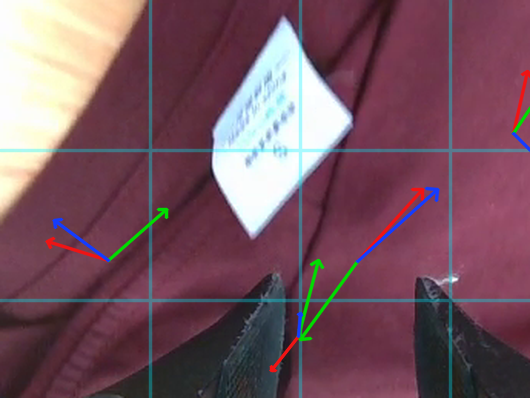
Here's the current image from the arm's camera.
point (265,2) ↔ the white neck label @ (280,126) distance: 26 mm
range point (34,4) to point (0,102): 21 mm
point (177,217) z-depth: 149 mm
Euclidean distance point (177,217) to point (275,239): 25 mm
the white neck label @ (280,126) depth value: 121 mm
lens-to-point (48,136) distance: 131 mm
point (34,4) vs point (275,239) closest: point (34,4)
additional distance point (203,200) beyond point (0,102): 23 mm
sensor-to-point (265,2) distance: 125 mm
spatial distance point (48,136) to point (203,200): 37 mm
